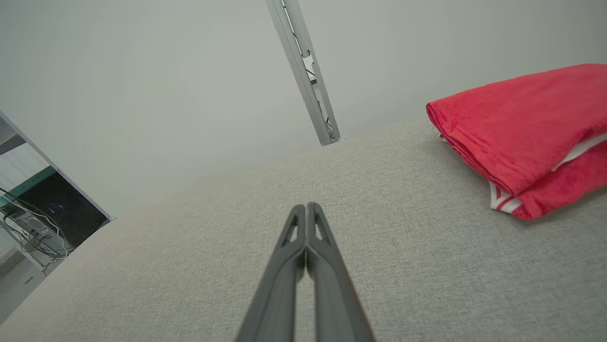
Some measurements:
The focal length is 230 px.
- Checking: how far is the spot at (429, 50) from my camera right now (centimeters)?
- 55.7 cm
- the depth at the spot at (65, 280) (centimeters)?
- 42.4 cm
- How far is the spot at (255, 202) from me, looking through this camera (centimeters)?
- 34.6 cm
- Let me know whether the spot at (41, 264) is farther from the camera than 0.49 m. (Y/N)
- Y
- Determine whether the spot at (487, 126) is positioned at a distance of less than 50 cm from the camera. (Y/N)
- Y
